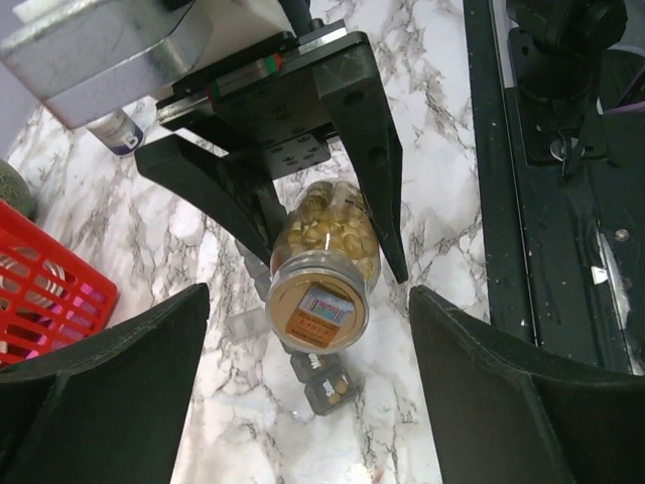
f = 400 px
Are the camera and pixel x=504, y=307 separated by more than 18 cm? Yes.
Distance of pixel x=139, y=166 relative to pixel x=504, y=307? 30.8 cm.
Range to pixel x=332, y=389? 32.4 cm.
what depth is pixel x=489, y=91 at 44.9 cm.
Not the pixel distance, the real one: how far is pixel x=332, y=389 from pixel x=489, y=91? 37.0 cm.
